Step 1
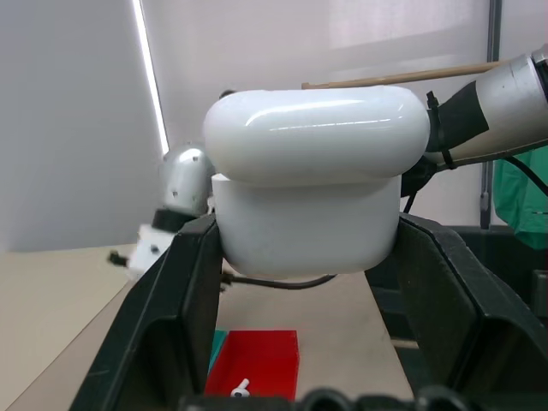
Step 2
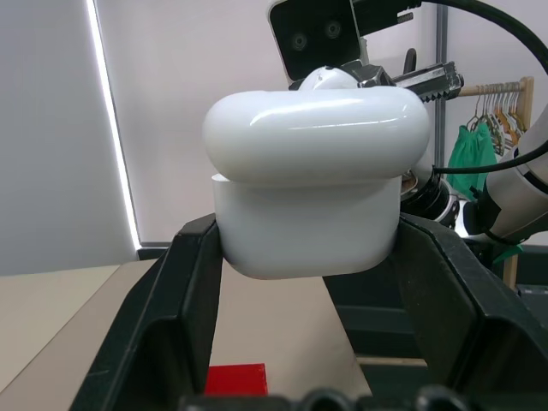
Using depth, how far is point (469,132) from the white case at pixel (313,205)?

99.6cm

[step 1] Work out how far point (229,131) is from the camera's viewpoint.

7.1cm

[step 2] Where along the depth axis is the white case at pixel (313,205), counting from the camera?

8.5cm

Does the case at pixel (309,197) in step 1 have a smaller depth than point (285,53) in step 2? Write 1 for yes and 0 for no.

1

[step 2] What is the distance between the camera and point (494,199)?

29.3cm

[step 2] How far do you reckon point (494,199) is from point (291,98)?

29.1cm

